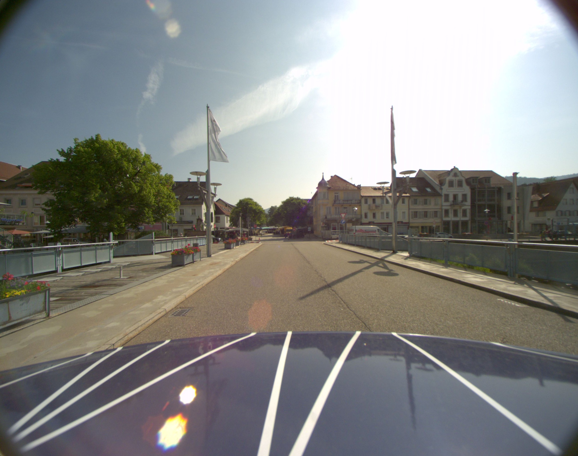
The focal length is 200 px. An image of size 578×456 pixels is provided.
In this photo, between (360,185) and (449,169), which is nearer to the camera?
(360,185)

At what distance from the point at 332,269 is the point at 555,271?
231 inches

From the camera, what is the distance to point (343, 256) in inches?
478

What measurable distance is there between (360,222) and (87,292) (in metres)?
43.6

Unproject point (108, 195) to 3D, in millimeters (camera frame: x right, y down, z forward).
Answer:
(-19057, -3626, 21356)

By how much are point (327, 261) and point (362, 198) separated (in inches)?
1455

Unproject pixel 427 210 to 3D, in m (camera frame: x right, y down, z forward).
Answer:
(30.62, -4.45, 45.17)

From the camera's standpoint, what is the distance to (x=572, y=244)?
31719mm

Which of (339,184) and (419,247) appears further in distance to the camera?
(339,184)

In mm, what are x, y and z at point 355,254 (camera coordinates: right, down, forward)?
(4224, 1536, 13104)

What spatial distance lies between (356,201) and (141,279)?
41587mm

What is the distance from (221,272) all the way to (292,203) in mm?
40741

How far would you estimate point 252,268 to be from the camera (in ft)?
29.8

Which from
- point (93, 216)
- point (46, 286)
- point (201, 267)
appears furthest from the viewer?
point (93, 216)

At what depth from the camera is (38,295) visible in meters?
3.43

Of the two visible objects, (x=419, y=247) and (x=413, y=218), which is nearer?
(x=419, y=247)

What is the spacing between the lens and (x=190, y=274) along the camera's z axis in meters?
7.67

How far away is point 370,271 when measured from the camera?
7993 mm

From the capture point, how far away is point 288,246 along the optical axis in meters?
21.0

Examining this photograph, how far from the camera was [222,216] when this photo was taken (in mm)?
55613

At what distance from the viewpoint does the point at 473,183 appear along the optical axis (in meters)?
47.6

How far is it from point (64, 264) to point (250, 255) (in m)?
8.71

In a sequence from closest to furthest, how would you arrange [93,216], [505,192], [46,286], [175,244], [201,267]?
[46,286]
[201,267]
[175,244]
[93,216]
[505,192]
